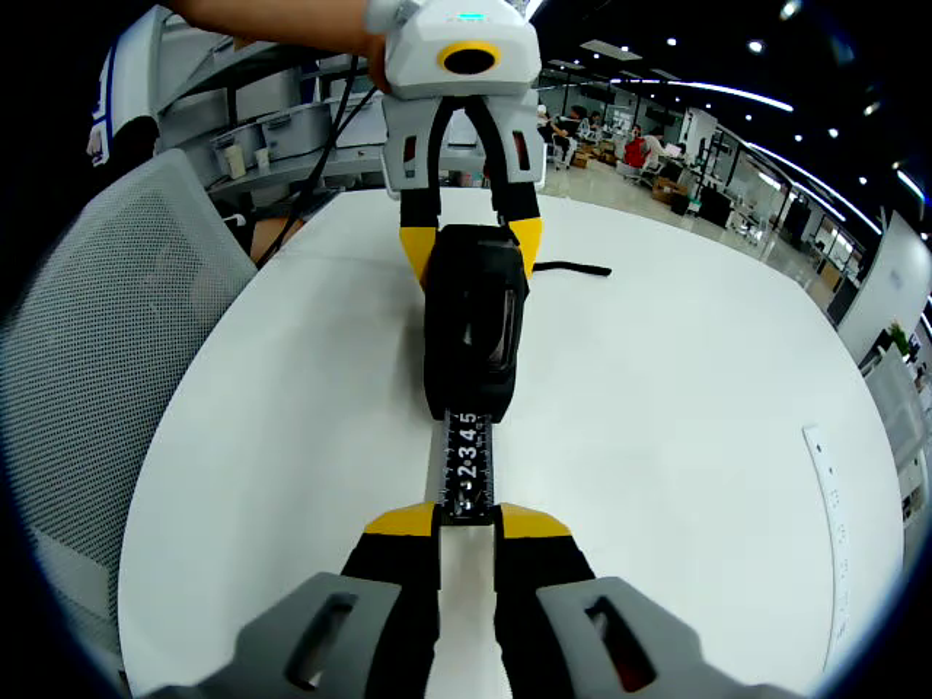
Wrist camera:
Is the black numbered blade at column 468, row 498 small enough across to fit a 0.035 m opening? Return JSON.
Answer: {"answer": true}
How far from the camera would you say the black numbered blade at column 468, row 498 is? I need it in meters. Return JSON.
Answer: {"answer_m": 0.119}
